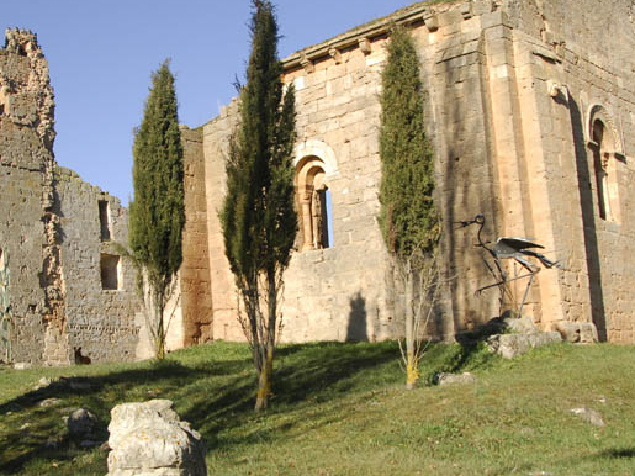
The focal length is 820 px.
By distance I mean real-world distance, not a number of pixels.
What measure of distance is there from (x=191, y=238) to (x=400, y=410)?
985cm

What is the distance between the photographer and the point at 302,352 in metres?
15.8

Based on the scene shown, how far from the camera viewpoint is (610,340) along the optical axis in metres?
16.3

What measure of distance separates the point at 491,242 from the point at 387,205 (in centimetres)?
275

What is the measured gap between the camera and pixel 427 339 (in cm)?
1472

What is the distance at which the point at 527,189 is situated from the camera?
14937 mm

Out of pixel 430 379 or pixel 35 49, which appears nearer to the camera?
pixel 430 379

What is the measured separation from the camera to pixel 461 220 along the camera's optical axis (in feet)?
49.2

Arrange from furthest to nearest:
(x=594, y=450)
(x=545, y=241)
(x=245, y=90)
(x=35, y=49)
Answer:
(x=35, y=49)
(x=545, y=241)
(x=245, y=90)
(x=594, y=450)

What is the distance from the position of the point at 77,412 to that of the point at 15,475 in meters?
2.02

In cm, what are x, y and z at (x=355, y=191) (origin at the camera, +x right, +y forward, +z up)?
(76, 1660, 93)

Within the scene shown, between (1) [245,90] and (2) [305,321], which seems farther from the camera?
(2) [305,321]

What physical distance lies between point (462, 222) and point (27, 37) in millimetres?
14413

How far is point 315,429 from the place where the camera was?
9812 millimetres

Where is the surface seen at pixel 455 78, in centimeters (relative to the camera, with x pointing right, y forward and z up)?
(254, 1534, 296)

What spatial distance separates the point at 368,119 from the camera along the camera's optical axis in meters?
16.7

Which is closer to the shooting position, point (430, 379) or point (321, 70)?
point (430, 379)

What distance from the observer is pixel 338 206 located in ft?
55.1

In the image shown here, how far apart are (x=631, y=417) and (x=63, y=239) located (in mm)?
16610

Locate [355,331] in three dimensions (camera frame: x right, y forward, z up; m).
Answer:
(0.74, 16.31, -1.83)

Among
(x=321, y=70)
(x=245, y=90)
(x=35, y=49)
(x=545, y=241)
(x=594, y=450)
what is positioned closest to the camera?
(x=594, y=450)

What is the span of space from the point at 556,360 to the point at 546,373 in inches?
46.0

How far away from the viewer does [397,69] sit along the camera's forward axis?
1314 cm
